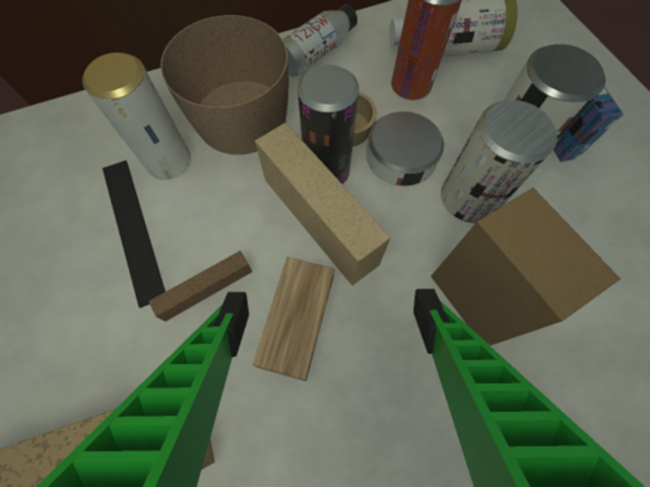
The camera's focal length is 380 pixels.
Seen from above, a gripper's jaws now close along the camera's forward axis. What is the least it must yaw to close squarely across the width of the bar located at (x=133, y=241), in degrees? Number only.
66
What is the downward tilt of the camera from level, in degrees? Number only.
67
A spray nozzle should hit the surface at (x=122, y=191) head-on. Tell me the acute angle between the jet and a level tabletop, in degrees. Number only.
90
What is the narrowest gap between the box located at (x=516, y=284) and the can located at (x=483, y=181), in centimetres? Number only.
3.2
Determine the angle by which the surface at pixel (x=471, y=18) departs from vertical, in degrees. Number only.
50
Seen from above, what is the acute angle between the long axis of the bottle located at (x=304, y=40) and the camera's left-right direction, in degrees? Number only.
45
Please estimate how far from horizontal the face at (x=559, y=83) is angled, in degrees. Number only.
0
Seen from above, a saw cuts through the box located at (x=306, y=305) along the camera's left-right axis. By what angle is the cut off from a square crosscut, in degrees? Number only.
14
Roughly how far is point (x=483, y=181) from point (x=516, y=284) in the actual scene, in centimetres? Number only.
11.6
